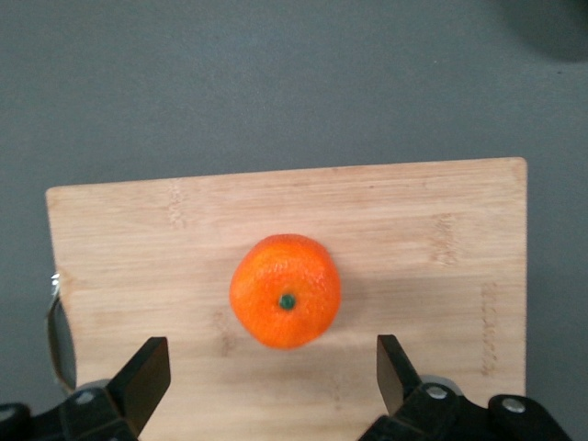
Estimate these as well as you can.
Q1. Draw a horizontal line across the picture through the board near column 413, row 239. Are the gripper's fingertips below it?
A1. Yes

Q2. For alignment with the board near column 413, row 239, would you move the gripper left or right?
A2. right

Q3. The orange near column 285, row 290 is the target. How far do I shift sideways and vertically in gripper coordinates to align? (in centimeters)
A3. right 0.4 / up 2.3

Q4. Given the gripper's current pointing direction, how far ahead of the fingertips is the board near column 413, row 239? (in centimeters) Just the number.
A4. 8.4

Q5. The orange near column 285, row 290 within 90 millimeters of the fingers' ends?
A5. Yes

